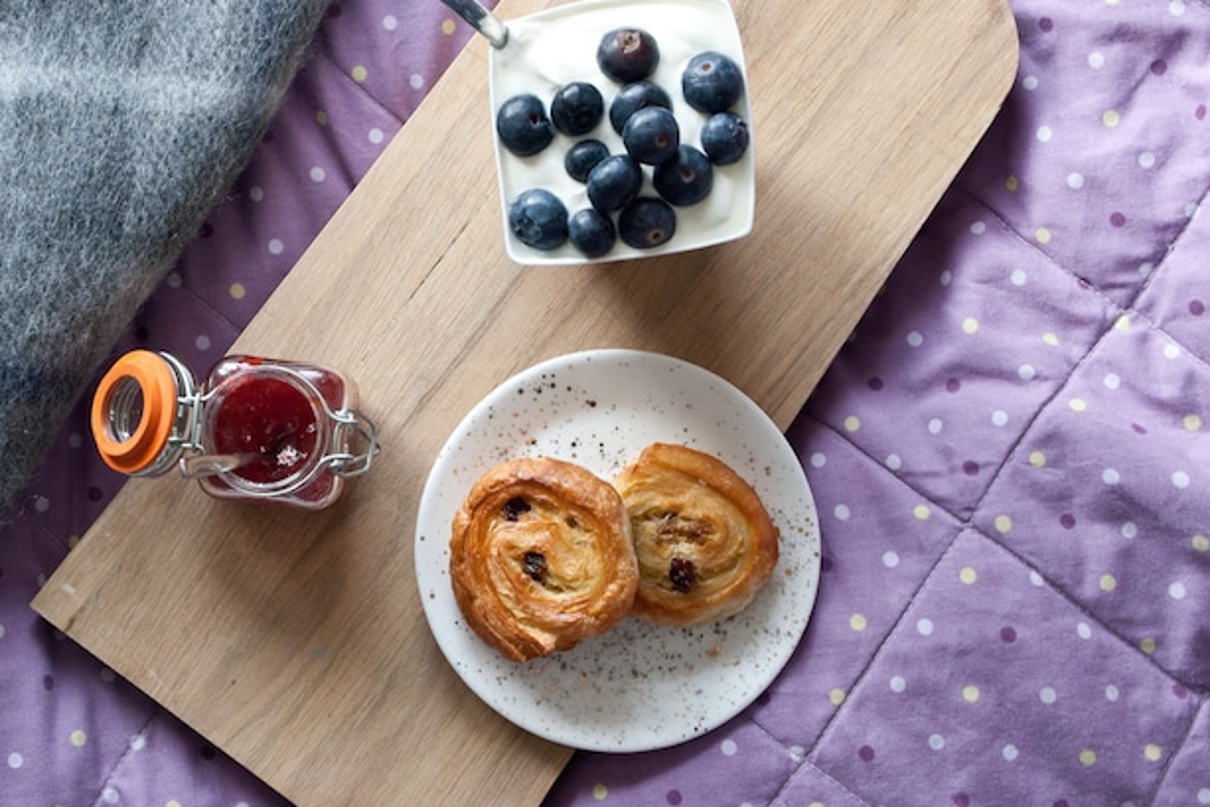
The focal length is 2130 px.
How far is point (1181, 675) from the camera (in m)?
0.882
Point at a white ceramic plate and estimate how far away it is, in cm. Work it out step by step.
Pixel: (632, 654)
Edges: (597, 354), (652, 748)
Span in pixels = sqrt((652 - 597)**2 + (748 - 354)**2) = 398 px
Actual span ~ 16.4 cm
Depth = focal length * actual span / span in pixels = 2130 * 16.4 / 398 = 87.8 cm
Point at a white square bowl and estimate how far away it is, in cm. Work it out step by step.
Pixel: (575, 60)
Edges: (569, 4), (685, 249)
Span in pixels = sqrt((685 - 569)**2 + (249 - 4)**2) = 271 px
Actual span ~ 10.6 cm
Depth = focal length * actual span / span in pixels = 2130 * 10.6 / 271 = 83.3 cm
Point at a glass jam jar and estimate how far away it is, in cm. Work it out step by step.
Pixel: (235, 427)
Edges: (91, 407), (378, 446)
Span in pixels = sqrt((378 - 91)**2 + (446 - 407)**2) = 290 px
Actual span ~ 11.4 cm
Depth = focal length * actual span / span in pixels = 2130 * 11.4 / 290 = 83.7 cm
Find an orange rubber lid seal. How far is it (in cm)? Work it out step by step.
Pixel: (145, 405)
Edges: (123, 472), (147, 352)
Span in pixels = sqrt((147 - 123)**2 + (472 - 352)**2) = 122 px
Actual span ~ 4.5 cm
Depth = focal length * actual span / span in pixels = 2130 * 4.5 / 122 = 78.6 cm
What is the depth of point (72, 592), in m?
0.887
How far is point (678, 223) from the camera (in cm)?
82.4
